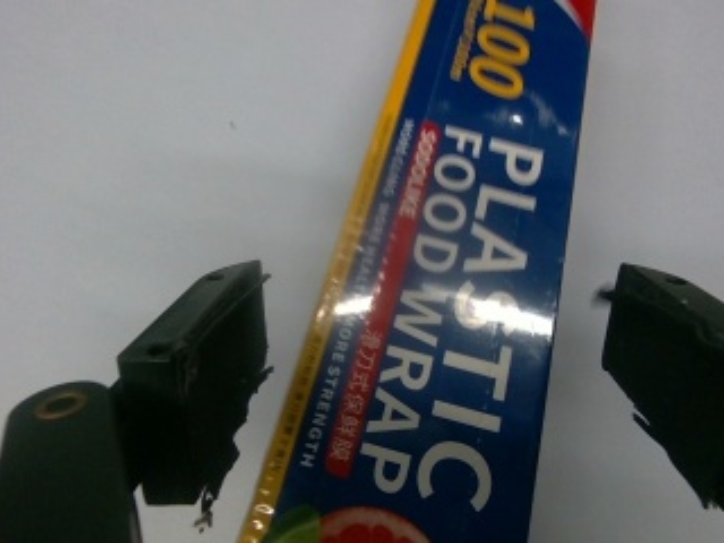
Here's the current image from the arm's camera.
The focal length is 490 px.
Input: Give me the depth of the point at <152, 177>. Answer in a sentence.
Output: It's about 189 mm away.
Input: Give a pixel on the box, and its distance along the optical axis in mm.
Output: <451, 315>, 109 mm
